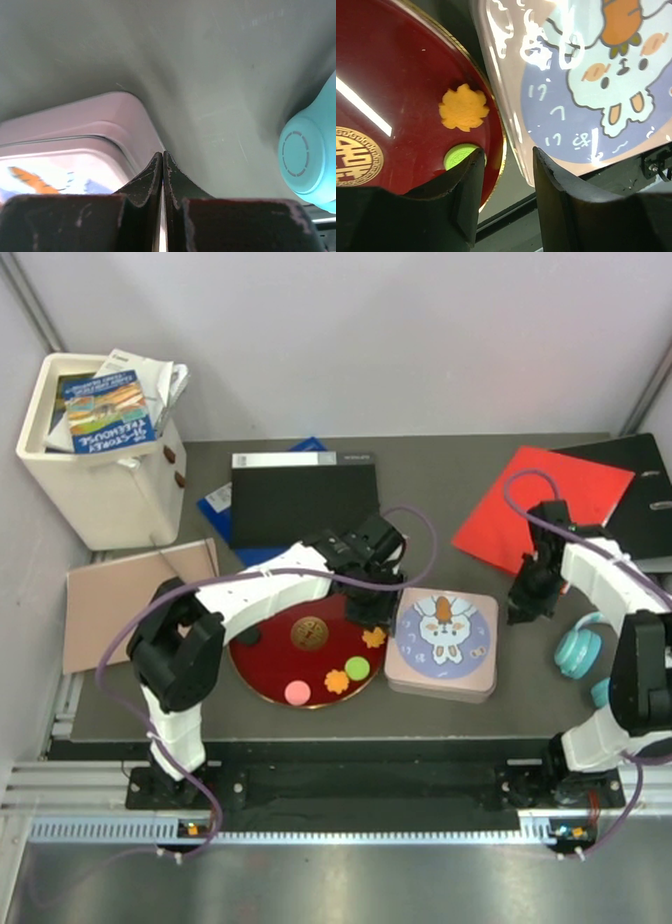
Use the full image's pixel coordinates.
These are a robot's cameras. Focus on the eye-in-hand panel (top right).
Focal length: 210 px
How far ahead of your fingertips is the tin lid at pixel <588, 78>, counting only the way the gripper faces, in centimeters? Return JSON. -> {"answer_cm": 4.7}
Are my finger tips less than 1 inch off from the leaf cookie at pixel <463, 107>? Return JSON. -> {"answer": false}
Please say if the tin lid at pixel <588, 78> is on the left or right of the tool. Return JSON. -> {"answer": "right"}
